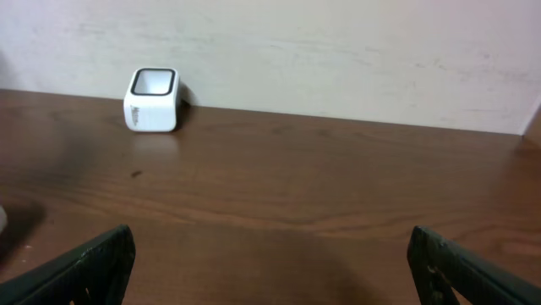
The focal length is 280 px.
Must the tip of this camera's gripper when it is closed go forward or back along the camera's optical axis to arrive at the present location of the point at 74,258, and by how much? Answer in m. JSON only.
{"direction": "back", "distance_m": 0.020}

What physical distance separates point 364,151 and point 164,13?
0.463 metres

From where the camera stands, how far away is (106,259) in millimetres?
83

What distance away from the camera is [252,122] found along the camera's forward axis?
1.863 ft

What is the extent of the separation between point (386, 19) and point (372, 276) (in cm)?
45.2

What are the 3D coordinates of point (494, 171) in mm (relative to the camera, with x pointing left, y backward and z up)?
(-391, -468, -35)

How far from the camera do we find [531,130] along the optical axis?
0.587 meters

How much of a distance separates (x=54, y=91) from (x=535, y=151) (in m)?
1.044

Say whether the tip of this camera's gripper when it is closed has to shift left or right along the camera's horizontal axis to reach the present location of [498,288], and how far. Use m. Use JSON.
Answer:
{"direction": "right", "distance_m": 0.048}

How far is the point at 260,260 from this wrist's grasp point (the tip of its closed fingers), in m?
0.206

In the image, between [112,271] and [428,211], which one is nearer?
[112,271]

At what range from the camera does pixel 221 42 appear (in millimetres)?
549

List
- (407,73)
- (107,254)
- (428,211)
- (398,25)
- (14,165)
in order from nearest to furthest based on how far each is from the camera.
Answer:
(107,254) < (428,211) < (14,165) < (398,25) < (407,73)

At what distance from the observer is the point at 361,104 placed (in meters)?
0.592

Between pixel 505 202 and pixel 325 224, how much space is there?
28.2cm

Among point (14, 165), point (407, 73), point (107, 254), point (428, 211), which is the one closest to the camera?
point (107, 254)

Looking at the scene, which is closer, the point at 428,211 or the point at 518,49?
the point at 428,211

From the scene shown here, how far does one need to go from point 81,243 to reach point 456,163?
0.571 metres

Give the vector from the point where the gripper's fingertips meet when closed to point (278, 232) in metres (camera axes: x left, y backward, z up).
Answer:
(-0.013, -0.224, -0.059)

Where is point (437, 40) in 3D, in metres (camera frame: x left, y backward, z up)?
(-0.323, -0.518, 0.211)

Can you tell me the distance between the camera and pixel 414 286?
0.885 feet

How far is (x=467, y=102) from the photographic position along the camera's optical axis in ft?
1.884

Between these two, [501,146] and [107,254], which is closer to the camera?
[107,254]

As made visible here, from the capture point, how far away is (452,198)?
395 millimetres

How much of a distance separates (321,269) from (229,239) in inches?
4.09

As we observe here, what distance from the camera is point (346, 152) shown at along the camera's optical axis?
19.28 inches

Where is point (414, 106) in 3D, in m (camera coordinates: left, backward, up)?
(-0.315, -0.586, 0.096)
